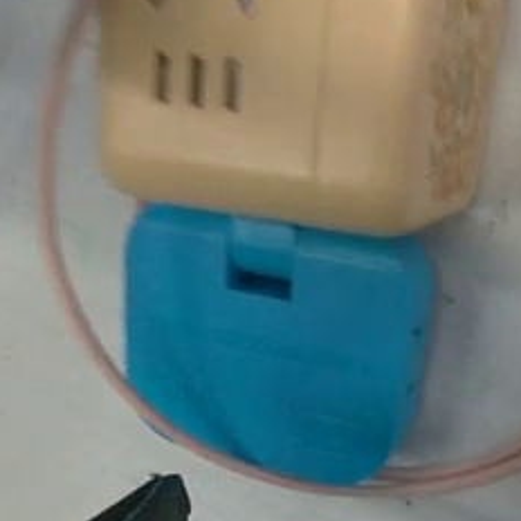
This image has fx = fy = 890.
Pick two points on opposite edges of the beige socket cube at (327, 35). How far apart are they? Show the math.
Physical size ~ 7.0 cm
Endpoints: (101, 6), (498, 57)
Size in the image = sqrt((498 - 101)**2 + (57 - 6)**2) = 400 px
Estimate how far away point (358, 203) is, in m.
0.14
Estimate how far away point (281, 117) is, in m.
0.14
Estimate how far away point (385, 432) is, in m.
0.18
